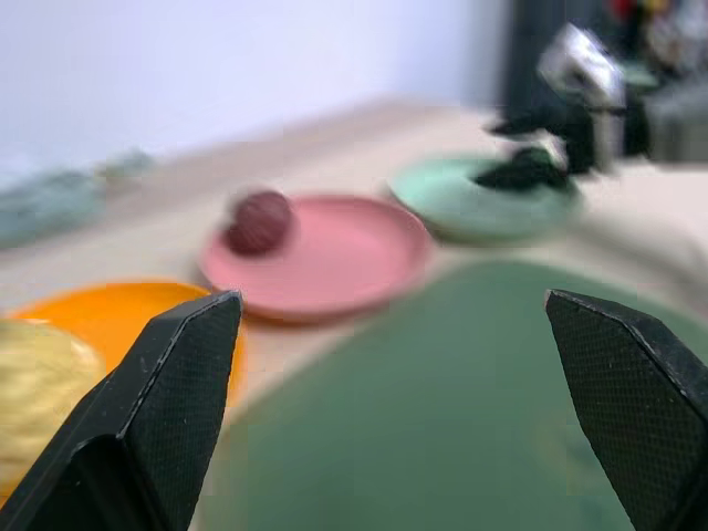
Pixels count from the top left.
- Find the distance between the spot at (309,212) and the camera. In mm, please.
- approx. 457 mm
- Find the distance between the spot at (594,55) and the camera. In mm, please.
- approx. 350 mm
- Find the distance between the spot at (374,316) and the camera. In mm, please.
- approx. 322 mm
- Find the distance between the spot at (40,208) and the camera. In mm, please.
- approx. 490 mm
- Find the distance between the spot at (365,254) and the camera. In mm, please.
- approx. 397 mm
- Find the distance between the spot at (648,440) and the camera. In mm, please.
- approx. 66 mm
